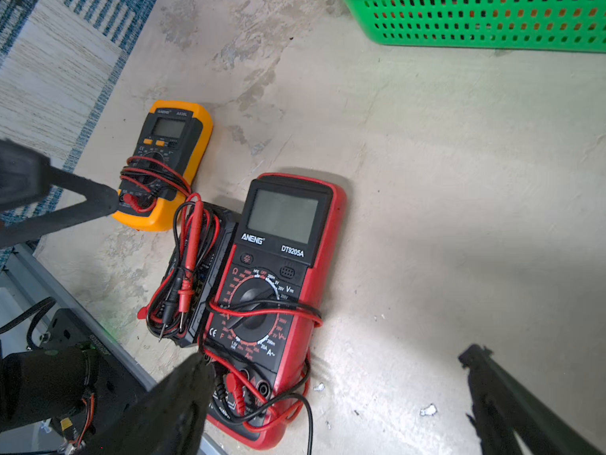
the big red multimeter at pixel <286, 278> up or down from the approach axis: down
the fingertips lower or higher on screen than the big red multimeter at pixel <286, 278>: lower
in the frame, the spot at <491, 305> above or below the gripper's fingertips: above
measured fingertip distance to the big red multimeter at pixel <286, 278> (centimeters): 11.7
